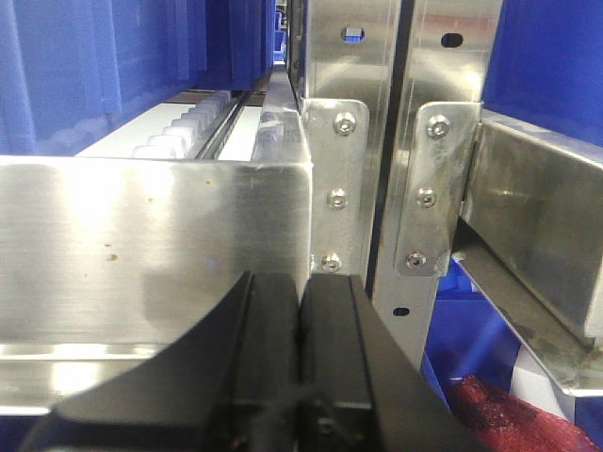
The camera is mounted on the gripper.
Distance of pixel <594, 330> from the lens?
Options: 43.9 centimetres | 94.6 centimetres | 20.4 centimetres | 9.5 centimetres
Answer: 20.4 centimetres
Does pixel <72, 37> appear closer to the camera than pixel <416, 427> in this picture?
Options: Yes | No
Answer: No
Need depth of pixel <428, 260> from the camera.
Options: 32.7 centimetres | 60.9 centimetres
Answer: 32.7 centimetres
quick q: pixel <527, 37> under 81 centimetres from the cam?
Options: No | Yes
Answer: Yes
